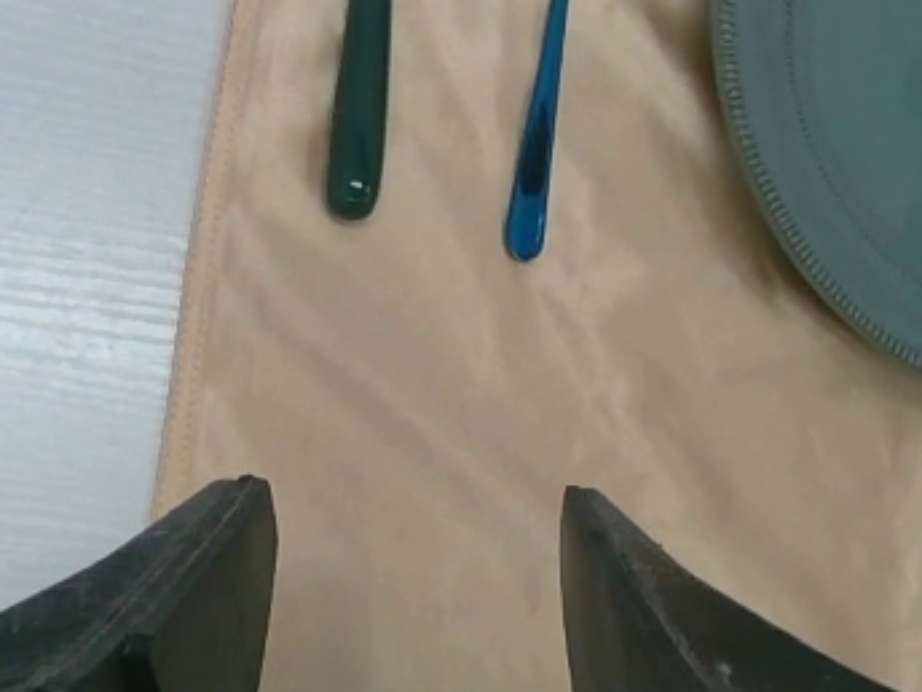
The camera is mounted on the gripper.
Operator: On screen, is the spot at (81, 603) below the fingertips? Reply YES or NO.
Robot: YES.
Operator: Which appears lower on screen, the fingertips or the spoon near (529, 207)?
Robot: The fingertips.
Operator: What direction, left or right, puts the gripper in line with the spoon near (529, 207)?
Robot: right
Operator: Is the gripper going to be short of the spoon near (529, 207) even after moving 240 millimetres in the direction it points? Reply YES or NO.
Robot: NO.
